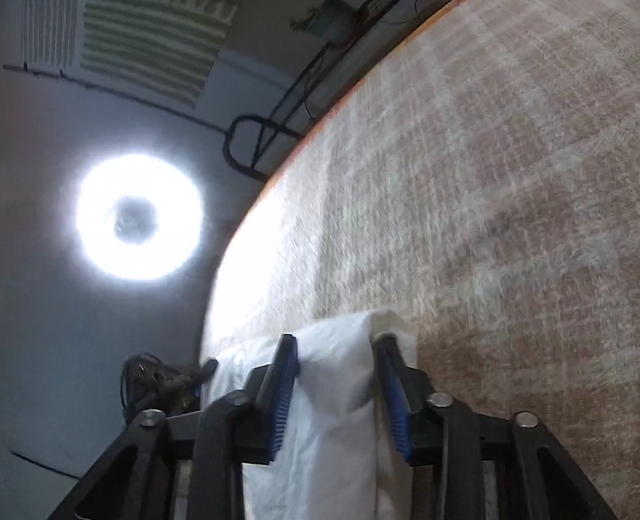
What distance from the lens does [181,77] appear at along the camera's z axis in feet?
2.489

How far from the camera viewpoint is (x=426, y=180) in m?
0.136

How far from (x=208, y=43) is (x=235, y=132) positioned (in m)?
0.449

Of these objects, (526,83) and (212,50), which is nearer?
(526,83)

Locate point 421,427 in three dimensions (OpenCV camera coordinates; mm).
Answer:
(27, 46, 68)

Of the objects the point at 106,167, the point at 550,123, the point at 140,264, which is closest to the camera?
the point at 550,123

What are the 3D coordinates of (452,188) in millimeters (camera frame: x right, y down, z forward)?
(58, -32, 119)

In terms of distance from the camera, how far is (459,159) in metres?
0.119

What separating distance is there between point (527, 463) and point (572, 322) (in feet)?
0.138

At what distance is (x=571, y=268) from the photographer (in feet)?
0.218

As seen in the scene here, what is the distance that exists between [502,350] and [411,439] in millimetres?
42

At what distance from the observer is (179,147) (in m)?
0.993

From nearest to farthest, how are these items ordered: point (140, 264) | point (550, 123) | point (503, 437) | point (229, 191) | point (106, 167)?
point (503, 437)
point (550, 123)
point (106, 167)
point (140, 264)
point (229, 191)

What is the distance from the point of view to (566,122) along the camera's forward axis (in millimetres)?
74

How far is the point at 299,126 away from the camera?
122.1cm

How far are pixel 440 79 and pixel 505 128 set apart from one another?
2.71 inches

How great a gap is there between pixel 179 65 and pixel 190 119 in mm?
280

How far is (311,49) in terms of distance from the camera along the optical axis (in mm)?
1018

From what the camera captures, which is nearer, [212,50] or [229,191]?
[212,50]

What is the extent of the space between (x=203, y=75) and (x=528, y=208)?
3.263 feet

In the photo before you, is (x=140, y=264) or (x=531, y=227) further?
(x=140, y=264)

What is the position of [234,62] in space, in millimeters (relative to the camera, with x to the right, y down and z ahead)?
(-388, -869, 1065)

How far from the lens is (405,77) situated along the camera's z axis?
0.178 metres
